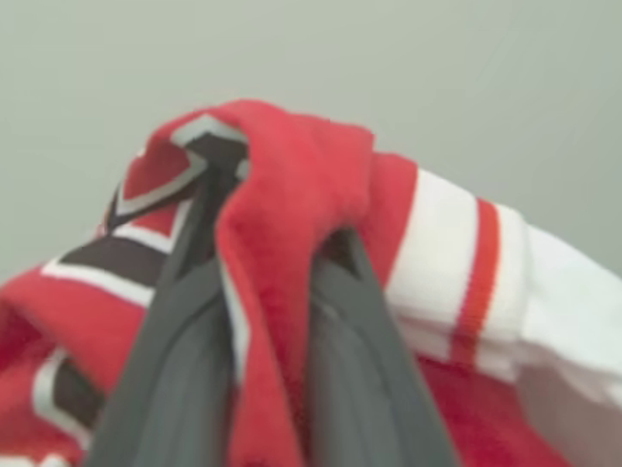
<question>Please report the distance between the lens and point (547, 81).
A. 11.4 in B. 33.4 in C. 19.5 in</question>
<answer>C</answer>
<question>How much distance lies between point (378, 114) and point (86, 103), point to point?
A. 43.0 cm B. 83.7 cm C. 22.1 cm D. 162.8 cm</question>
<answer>C</answer>
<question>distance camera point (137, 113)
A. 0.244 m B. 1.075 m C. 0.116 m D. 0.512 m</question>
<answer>D</answer>
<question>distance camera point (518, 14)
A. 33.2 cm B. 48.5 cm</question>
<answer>B</answer>
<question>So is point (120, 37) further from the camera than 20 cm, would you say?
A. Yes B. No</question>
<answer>A</answer>
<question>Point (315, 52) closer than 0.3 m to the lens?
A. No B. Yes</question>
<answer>A</answer>
